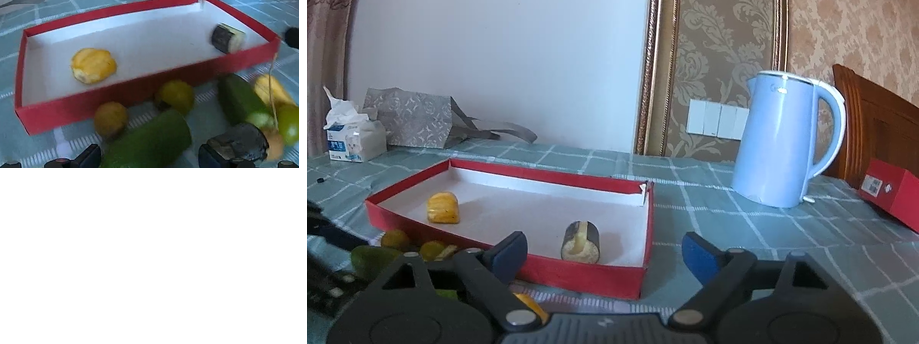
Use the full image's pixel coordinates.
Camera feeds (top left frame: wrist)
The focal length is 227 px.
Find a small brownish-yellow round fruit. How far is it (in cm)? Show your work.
Location: (111, 119)
Edge pixels: (94, 125), (128, 115)
Span in pixels = √((128 - 94)² + (125 - 115)²) = 35 px
Real span ≈ 2.8 cm
Distance from the camera = focal length · real span / span in pixels = 227 · 2.8 / 35 = 18.2 cm
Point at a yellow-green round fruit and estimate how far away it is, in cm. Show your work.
Location: (175, 97)
Edge pixels: (163, 84), (194, 104)
Span in pixels = √((194 - 163)² + (104 - 84)²) = 37 px
Real span ≈ 3.1 cm
Distance from the camera = focal length · real span / span in pixels = 227 · 3.1 / 37 = 19.0 cm
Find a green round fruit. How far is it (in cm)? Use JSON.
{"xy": [292, 124], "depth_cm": 15.6}
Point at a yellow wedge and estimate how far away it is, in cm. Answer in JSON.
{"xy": [272, 92], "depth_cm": 19.4}
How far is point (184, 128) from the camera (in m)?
0.157
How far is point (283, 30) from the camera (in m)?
0.367
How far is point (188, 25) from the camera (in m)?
0.345
